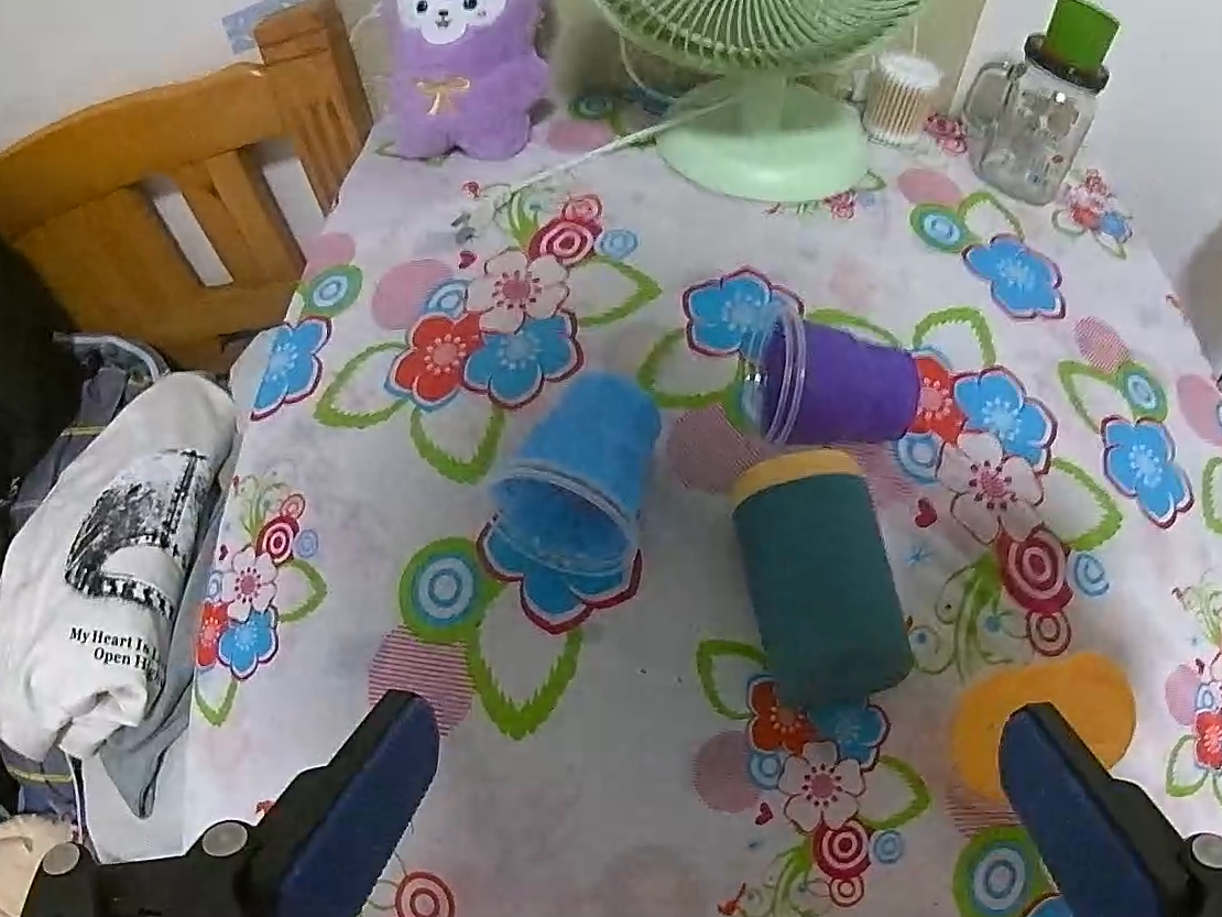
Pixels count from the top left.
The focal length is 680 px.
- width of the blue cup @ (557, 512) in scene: 0.062 m
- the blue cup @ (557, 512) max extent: 0.101 m
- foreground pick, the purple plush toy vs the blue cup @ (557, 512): the blue cup
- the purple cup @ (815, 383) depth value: 0.323 m
